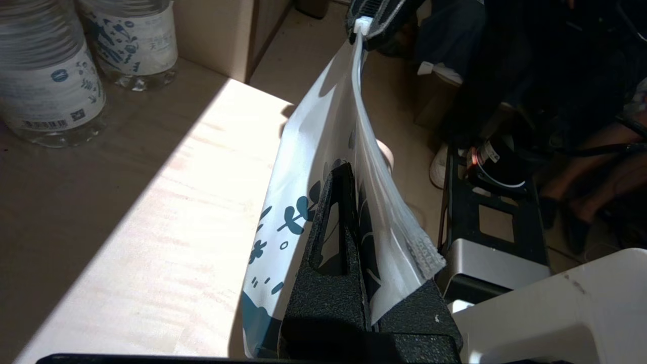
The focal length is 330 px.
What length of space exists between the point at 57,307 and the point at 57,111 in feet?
0.444

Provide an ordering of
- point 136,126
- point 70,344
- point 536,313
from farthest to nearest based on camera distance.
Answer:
1. point 136,126
2. point 536,313
3. point 70,344

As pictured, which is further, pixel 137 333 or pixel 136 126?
pixel 136 126

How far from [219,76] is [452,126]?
4.414 ft

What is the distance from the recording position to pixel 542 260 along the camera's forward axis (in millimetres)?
466

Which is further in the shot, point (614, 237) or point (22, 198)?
point (614, 237)

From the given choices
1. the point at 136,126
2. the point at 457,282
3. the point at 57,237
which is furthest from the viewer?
the point at 457,282

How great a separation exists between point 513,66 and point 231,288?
126.8cm

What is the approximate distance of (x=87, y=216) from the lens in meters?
0.243

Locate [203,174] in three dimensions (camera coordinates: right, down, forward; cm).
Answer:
(-10.7, -1.1, 28.9)

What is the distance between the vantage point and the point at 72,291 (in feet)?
0.704

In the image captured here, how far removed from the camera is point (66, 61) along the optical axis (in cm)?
21.3

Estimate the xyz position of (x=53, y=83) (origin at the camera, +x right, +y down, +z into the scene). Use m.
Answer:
(-0.181, -0.069, 0.216)

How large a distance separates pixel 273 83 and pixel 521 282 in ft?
4.684

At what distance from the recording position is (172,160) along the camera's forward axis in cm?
28.7

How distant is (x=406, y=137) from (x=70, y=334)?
1574mm

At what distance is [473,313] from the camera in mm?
353

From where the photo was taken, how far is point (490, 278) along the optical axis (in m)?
0.424

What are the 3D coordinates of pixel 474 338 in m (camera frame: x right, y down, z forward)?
(0.154, 0.158, 0.337)

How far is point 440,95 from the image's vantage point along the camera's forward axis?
4.900 feet

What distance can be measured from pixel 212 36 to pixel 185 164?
133 mm

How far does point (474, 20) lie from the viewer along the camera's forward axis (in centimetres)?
119.4

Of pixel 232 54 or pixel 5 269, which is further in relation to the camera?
pixel 232 54
